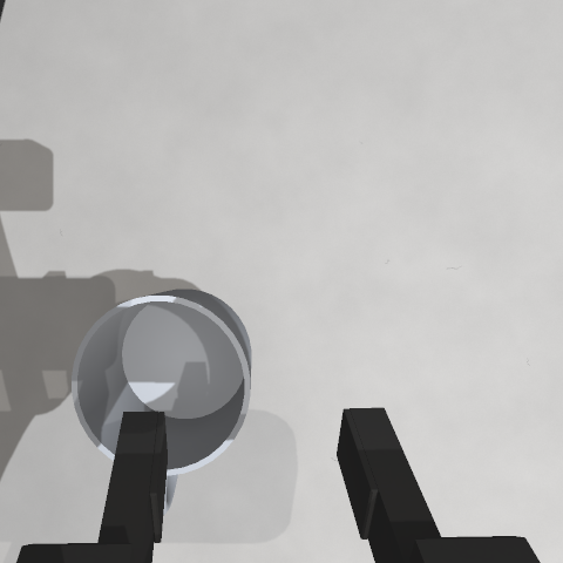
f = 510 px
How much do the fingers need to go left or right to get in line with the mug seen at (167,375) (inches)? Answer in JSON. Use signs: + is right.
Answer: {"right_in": -1.5}
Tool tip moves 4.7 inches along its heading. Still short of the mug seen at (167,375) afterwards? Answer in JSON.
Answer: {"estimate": true}
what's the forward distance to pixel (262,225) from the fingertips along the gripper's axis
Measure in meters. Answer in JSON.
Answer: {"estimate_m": 0.225}
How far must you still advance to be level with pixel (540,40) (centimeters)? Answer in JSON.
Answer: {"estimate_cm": 26.3}
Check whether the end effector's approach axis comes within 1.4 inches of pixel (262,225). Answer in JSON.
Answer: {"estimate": false}
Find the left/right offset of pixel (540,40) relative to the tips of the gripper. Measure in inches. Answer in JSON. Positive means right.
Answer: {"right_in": 7.9}
